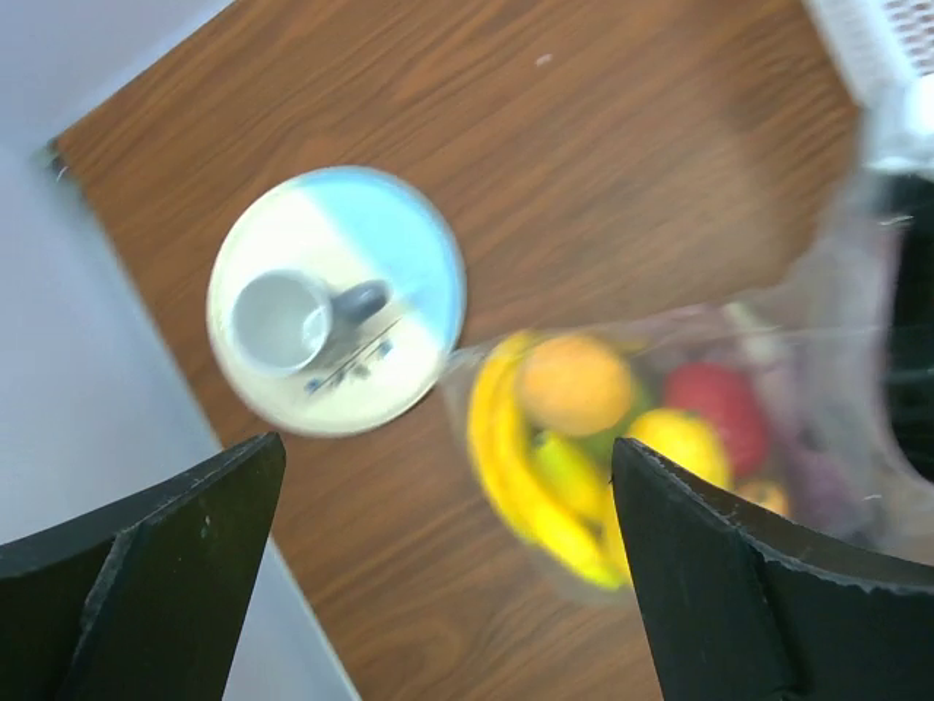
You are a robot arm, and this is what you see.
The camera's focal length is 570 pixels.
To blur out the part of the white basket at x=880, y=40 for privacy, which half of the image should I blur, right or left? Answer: right
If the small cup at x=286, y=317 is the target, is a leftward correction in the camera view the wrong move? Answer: no
